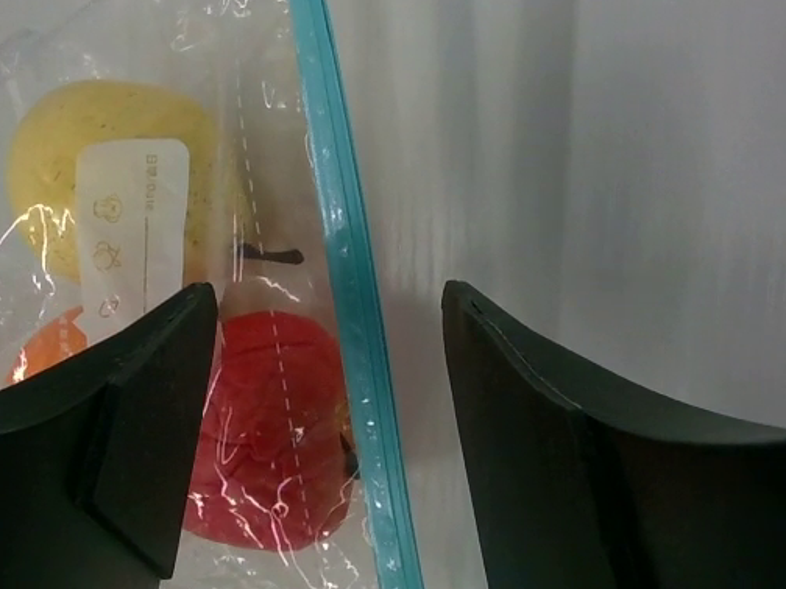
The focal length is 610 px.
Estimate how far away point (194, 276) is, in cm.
17.9
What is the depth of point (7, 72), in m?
0.353
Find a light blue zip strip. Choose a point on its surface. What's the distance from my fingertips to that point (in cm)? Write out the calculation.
Where the fingertips would meet: pixel (326, 299), depth ≈ 14.9 cm
Light blue zip strip: pixel (334, 156), depth ≈ 14.1 cm
Forward = object depth − fingertip depth = 14.1 − 14.9 = -0.8 cm
Right of the fingertips ≈ 0.2 cm
Down from the fingertips ≈ -3.4 cm
Straight-line distance = √(forward² + right² + down²) = √((-0.8)² + 0.2² + (-3.4)²) = 3.5 cm
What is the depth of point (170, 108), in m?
0.194
